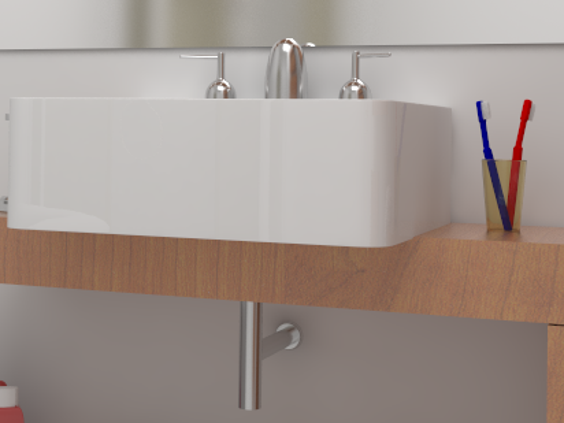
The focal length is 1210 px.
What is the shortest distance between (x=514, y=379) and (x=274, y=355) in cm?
46

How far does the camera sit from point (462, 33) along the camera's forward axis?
228cm

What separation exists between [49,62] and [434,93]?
83 cm

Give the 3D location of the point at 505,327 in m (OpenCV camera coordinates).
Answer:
(0.41, 0.21, 2.30)

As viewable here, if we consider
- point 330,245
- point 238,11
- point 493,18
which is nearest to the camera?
point 330,245

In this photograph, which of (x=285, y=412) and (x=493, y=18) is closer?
(x=493, y=18)

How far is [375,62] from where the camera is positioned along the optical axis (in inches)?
92.3

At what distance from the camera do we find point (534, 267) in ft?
6.31

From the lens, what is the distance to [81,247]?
2.16 metres

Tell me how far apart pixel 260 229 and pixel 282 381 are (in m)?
0.66

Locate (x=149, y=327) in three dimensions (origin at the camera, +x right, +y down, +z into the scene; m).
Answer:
(-0.27, 0.24, 2.52)

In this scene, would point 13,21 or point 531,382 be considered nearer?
point 531,382

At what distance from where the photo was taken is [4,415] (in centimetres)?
234

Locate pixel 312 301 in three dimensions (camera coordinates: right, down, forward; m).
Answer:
(0.05, 0.15, 2.04)

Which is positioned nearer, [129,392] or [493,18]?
[493,18]

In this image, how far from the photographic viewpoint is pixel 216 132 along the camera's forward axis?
1869 mm

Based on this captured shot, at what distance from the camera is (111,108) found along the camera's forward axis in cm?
192

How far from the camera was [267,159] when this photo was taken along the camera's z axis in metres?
1.85

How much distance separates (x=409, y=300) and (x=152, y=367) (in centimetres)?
74

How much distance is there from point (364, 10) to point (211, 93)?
34 cm

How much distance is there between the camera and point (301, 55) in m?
2.30

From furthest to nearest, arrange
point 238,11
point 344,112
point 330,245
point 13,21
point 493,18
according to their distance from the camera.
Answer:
point 13,21, point 238,11, point 493,18, point 330,245, point 344,112

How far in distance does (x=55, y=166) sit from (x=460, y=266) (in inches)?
26.3
